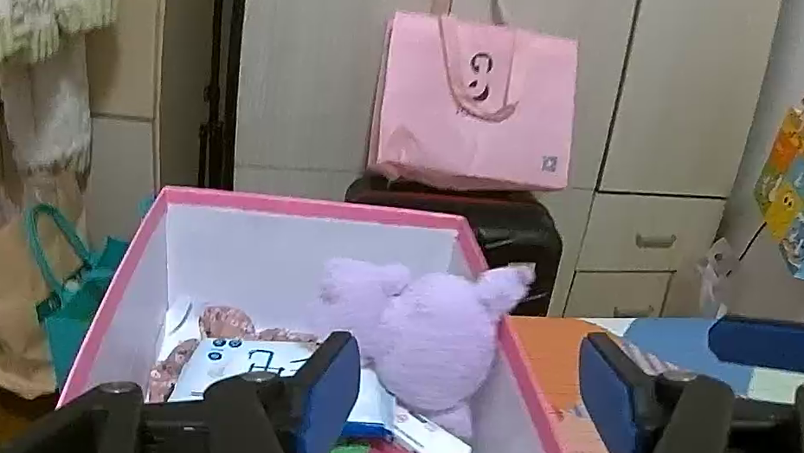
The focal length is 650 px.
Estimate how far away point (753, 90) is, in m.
1.275
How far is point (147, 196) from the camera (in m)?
1.197
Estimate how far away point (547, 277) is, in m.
1.054
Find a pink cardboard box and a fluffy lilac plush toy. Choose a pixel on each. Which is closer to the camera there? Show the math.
Pink cardboard box: at (539, 425), depth ≈ 26.8 cm
Fluffy lilac plush toy: at (430, 337), depth ≈ 32.0 cm
Depths: 26.8 < 32.0
Closer to the camera: pink cardboard box
